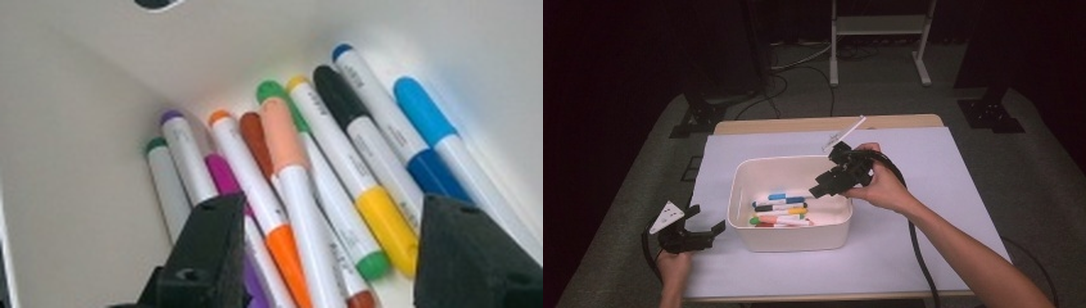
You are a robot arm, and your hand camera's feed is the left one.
Query: dist the markers at (x=301, y=196) to point (x=471, y=138)? Use inches.
Result: 3.6
Query: I'd like the distance from the camera to the markers at (x=301, y=196). Use inches.
Result: 10.6
Query: Okay, point (x=456, y=86) versus point (x=196, y=226): which one's closer to the camera?
Result: point (x=196, y=226)
Query: Which object, point (x=140, y=191) or point (x=191, y=116), has more distance to the camera?
Result: point (x=191, y=116)
Query: Tell which is farther away: point (x=69, y=267) or point (x=471, y=138).
Result: point (x=471, y=138)
